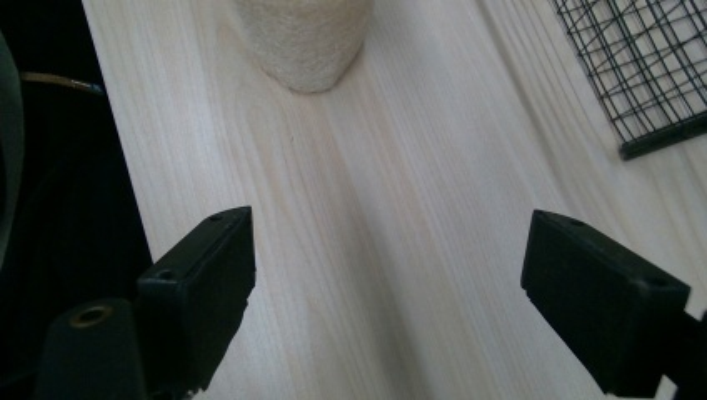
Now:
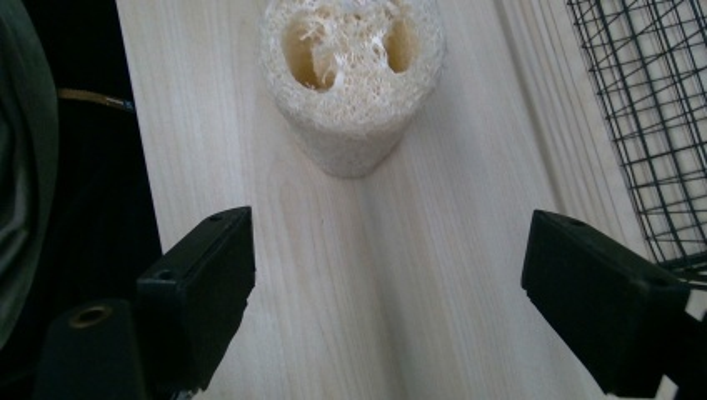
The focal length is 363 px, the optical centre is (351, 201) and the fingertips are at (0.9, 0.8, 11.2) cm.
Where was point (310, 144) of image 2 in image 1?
[269, 45]
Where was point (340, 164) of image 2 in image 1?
[303, 72]
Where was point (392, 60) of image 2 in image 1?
out of view
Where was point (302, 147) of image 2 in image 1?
[264, 65]
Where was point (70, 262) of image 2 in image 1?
[44, 238]
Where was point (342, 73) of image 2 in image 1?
out of view
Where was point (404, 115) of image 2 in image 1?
out of view
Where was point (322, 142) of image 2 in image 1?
[278, 30]
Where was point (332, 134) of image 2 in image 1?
[284, 7]
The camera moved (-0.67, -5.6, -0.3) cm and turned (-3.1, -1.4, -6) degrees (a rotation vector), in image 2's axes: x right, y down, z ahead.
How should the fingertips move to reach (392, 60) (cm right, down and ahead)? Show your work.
Match in image 1: out of view, so can't triangulate
Estimated depth ≈ 12.2 cm
Right of the camera = (x - centre x) · depth / focal length = (392 - 351) · 12.2 / 363 = 1.4 cm
Down from the camera = (y - centre y) · depth / focal length = (60 - 201) · 12.2 / 363 = -4.7 cm
From the fingertips = (right, down, depth) - fingertips = (1.4, -4.7, 12.2) - (0.9, 0.8, 11.2) = (0.5, -5.5, 1.0) cm
Between the fingers? no
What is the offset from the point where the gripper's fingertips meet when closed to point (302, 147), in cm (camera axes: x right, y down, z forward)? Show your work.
Match in image 1: (264, 65)
Lens distortion: small
Without the rotation = (264, 65) rotated by (3.1, 1.4, 6) degrees = (287, 35)
Parallax in y = 35 - 147 = -112 px
Pixels from centre = 35 - 201 = -166 px
Depth = (focal length · move down - pixels from centre · move ahead) / parallax = (363 · (-5.6) - (-166) · (-0.3)) / (-112) = (-2032.8 - 49.8) / (-112) = -2082.6 / (-112) = 18.6 cm
Right of the camera = (x - centre x) · depth / focal length = (302 - 351) · 18.6 / 363 = -2.5 cm
Down from the camera = (y - centre y) · depth / focal length = (147 - 201) · 18.6 / 363 = -2.8 cm
From the fingertips = (right, down, depth) - fingertips = (-2.5, -2.8, 18.6) - (0.9, 0.8, 11.2) = (-3.4, -3.6, 7.4) cm
Between the fingers? no
